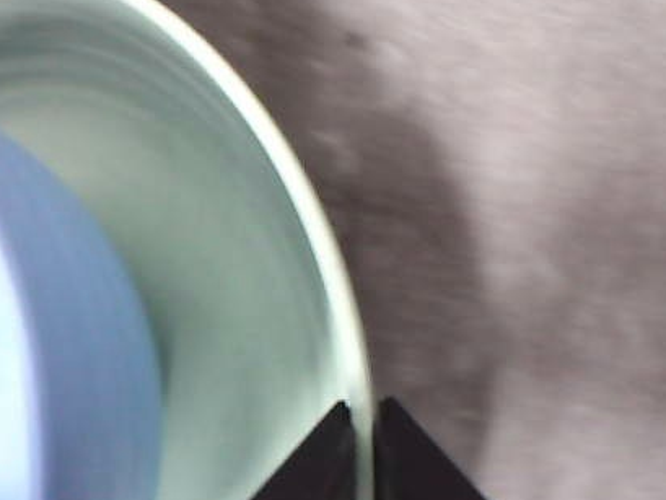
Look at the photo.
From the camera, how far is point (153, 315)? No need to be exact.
It's about 0.18 m away.
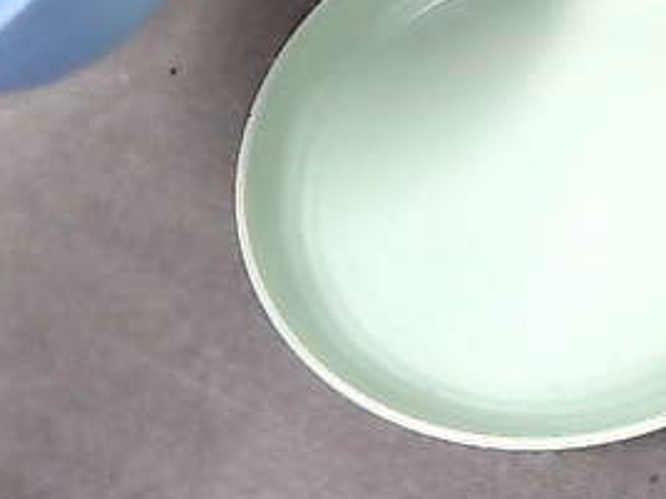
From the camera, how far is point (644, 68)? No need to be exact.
It's about 0.38 m away.
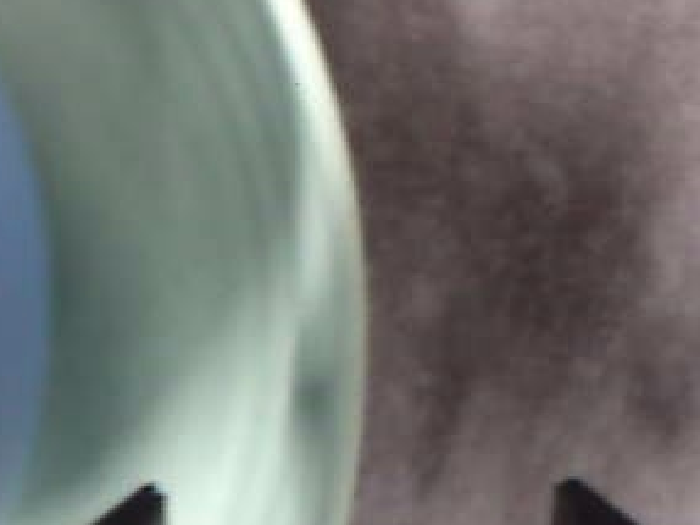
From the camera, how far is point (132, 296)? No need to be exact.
It's about 0.16 m away.
